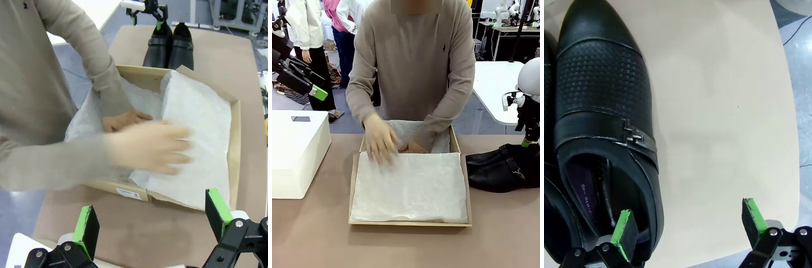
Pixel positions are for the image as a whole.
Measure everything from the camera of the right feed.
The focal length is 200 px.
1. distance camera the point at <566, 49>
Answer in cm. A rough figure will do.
16cm
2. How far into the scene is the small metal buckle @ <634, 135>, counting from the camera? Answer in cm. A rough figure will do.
15cm
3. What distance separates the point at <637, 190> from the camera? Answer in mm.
151mm
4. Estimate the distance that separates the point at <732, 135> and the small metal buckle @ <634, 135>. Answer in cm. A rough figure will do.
13cm
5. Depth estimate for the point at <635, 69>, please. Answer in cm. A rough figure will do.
17cm
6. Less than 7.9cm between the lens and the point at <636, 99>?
no
